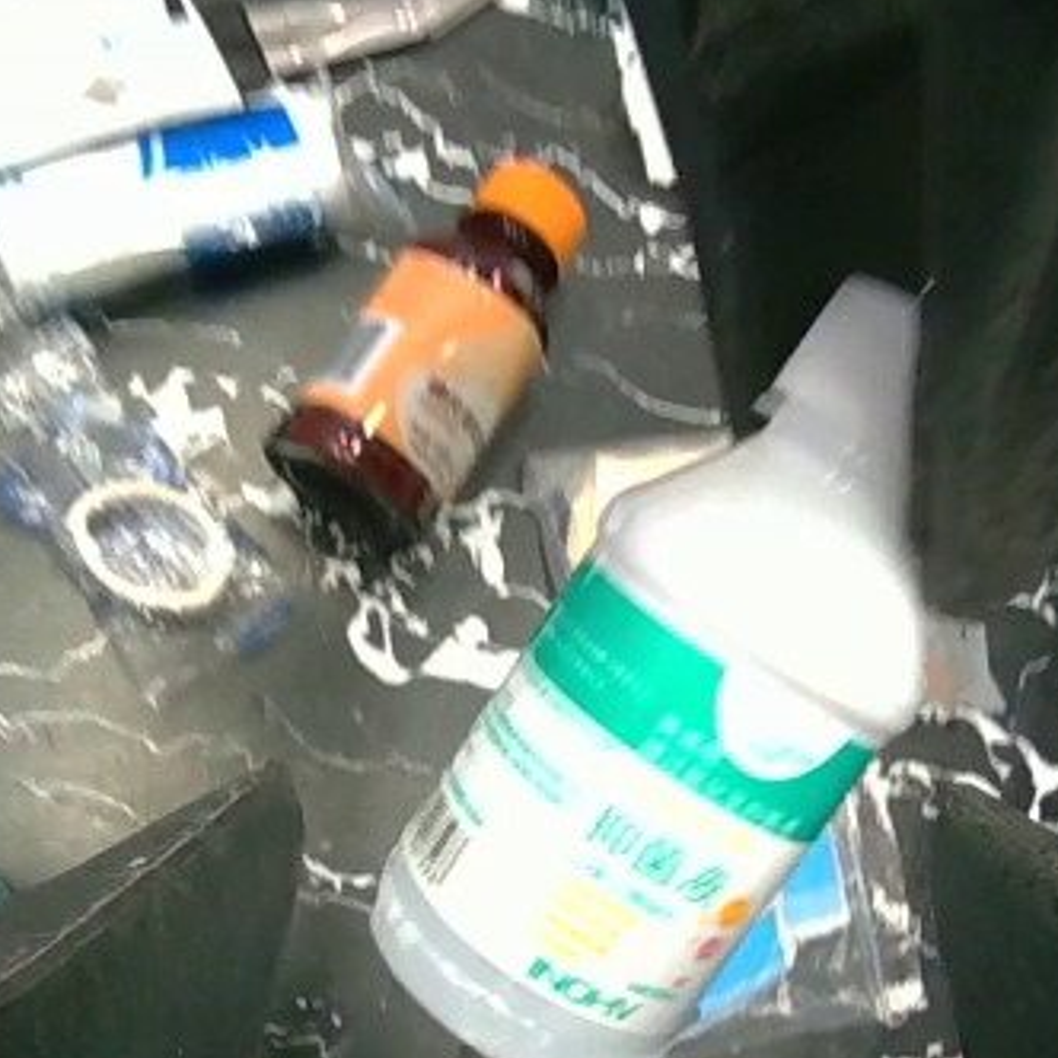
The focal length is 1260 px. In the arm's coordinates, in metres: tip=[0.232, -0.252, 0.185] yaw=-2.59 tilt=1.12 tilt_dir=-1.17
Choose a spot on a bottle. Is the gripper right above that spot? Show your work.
Bottle: at (721, 667)
Where the gripper would land: (608, 817)
Error right in the picture: about 0.007 m
Error up in the picture: about 0.015 m
Picture right, in the arm's axes = (cos(yaw), sin(yaw)) = (cos(-2.59), sin(-2.59)) = (-0.852, -0.524)
Picture up, in the arm's axes = (-sin(yaw), cos(yaw)) = (0.524, -0.852)
Move = error right * picture right + error up * picture up = 0.007 * (-0.852, -0.524) + 0.015 * (0.524, -0.852) = (0.002, -0.016) m
Goal = tip + move = (0.232, -0.252) + (0.002, -0.016) = (0.234, -0.268) m
Distance to move = sqrt(0.002^2 + (-0.016)^2) = 0.016 m
Lined up (within 0.02 m)? 0.016 < 0.02, so yes
